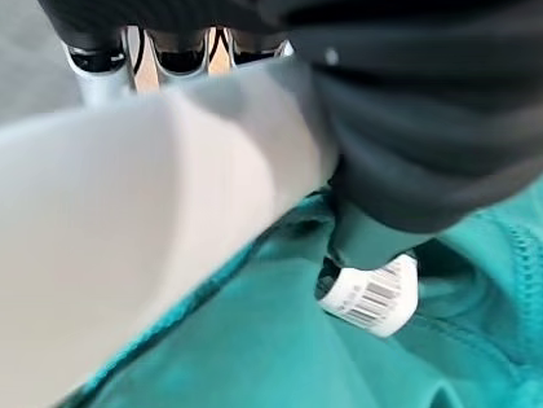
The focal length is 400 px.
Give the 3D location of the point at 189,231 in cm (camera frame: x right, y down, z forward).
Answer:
(-1.4, 0.5, 6.9)

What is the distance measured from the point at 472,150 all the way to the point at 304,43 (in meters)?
0.031

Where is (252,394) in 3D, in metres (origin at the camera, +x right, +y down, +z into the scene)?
(-0.004, 0.036, 0.077)

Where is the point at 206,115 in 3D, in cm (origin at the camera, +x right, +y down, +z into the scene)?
(-1.1, -1.5, 6.7)

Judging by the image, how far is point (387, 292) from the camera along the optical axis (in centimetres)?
11.1

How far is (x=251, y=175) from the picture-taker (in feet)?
0.245

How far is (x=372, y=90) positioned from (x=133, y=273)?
1.91 inches

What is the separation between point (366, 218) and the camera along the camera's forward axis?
0.316 ft

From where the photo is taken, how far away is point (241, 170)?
0.073 meters

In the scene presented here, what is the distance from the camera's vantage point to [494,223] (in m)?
0.127

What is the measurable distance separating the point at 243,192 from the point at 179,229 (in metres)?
0.014

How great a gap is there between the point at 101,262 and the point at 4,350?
1.7 centimetres

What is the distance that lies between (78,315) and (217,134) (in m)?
0.036

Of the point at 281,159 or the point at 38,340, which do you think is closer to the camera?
the point at 38,340

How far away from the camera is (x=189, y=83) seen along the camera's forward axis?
0.220ft

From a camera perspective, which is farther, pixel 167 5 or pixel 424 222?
pixel 424 222

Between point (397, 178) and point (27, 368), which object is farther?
point (397, 178)

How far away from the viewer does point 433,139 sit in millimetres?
67

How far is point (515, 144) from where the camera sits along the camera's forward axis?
2.53 inches

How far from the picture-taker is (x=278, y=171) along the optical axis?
79mm
